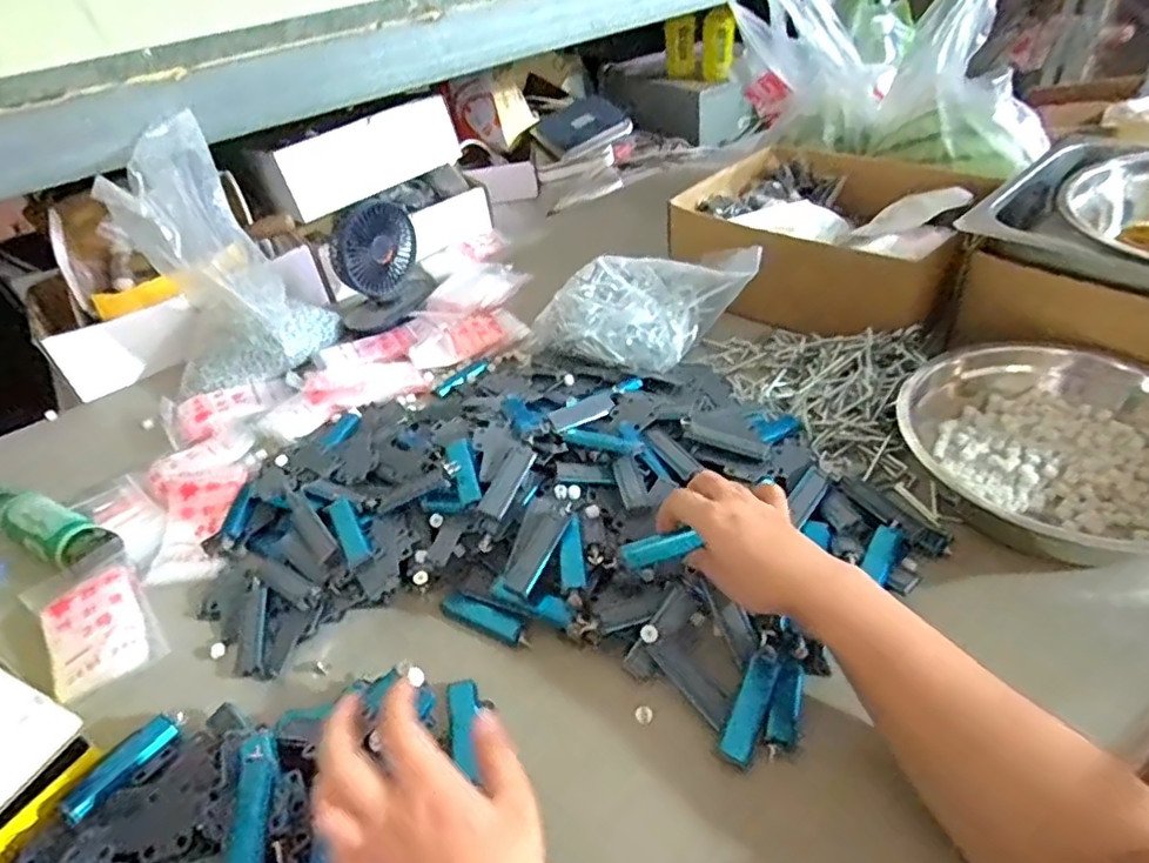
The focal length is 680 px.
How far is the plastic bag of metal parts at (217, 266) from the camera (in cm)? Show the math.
Endpoints: (136, 140), (297, 366)
Actual size ≈ 32.4 cm
Size in pixels = sqrt((297 - 136)^2 + (366 - 140)^2) = 277 px
Depth = focal length * actual size / size in pixels = 680 * 32.4 / 277 = 79.5 cm
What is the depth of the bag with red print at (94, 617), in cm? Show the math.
Endpoints: (67, 568), (116, 680)
Actual size ≈ 10.6 cm
Size in pixels = sqrt((116 - 67)^2 + (680 - 568)^2) = 122 px
Depth = focal length * actual size / size in pixels = 680 * 10.6 / 122 = 59.1 cm
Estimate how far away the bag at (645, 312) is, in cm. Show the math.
Endpoints: (531, 345), (760, 247)
Actual size ≈ 28.7 cm
Size in pixels = sqrt((760 - 531)^2 + (345 - 247)^2) = 249 px
Depth = focal length * actual size / size in pixels = 680 * 28.7 / 249 = 78.4 cm
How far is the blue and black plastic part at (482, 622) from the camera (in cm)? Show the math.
Endpoints: (443, 599), (523, 637)
Actual size ≈ 7.2 cm
Size in pixels = sqrt((523 - 443)^2 + (637 - 599)^2) = 89 px
Depth = focal length * actual size / size in pixels = 680 * 7.2 / 89 = 55.0 cm
